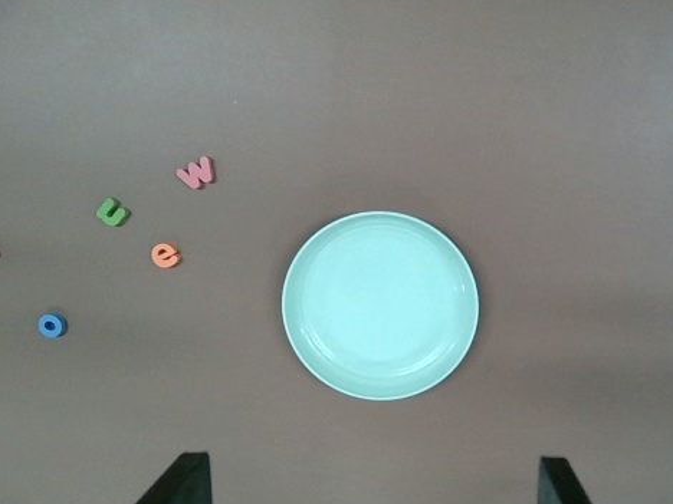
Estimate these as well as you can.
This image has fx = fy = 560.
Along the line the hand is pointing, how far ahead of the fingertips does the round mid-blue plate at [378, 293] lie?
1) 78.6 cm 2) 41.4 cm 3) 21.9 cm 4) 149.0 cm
2)
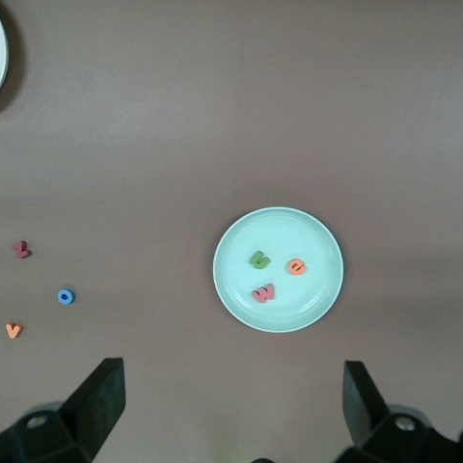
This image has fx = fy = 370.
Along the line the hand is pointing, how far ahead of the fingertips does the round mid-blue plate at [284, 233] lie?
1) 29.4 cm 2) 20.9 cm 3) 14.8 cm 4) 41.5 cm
4)
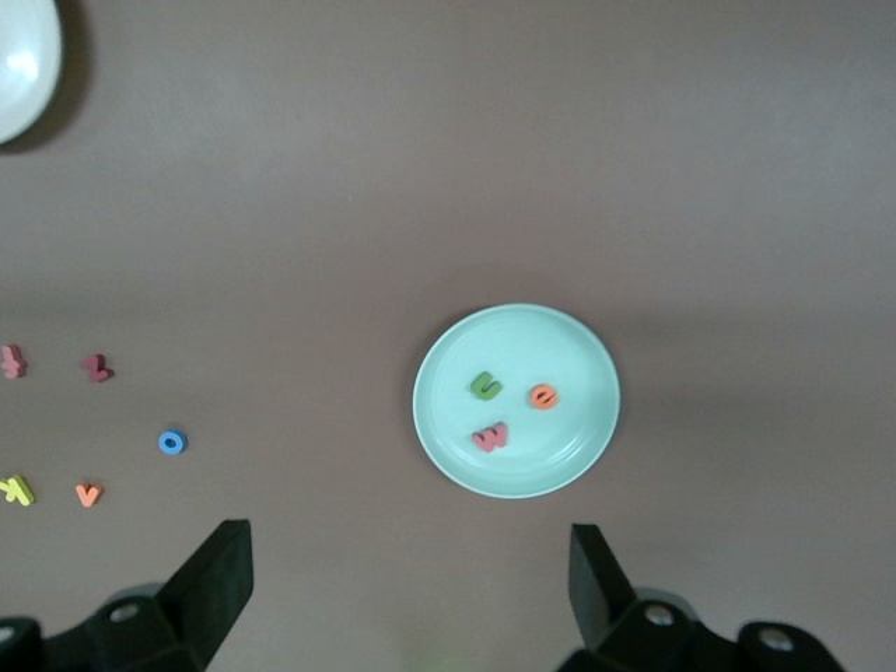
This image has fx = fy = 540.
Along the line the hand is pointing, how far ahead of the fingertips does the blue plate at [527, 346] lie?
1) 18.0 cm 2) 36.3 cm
2)
